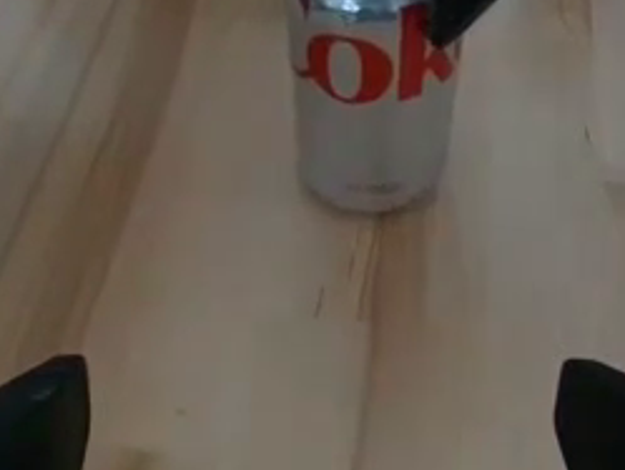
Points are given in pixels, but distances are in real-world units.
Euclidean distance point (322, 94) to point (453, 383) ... 117 millimetres
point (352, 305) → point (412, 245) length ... 39 millimetres
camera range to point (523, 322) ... 320 millimetres
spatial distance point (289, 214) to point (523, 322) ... 107 millimetres
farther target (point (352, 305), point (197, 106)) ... point (197, 106)
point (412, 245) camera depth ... 344 millimetres
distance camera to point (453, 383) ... 306 millimetres
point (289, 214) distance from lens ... 356 millimetres
